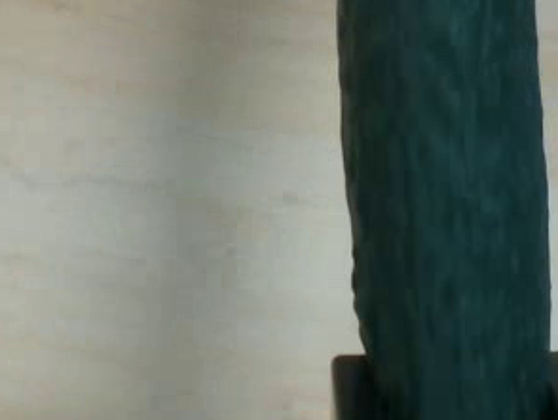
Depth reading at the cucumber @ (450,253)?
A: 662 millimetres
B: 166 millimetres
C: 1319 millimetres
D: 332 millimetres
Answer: B
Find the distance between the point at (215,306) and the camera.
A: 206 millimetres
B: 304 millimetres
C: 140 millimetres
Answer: B
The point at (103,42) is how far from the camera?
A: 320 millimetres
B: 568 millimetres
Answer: A
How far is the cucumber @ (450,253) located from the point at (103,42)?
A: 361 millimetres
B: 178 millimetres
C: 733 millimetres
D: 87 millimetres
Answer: B
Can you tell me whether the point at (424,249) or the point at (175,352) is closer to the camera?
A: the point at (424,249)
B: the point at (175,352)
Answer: A
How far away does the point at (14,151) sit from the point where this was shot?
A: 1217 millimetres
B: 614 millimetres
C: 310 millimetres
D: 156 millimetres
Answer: C
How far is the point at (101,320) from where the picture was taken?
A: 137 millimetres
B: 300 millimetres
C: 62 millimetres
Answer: B
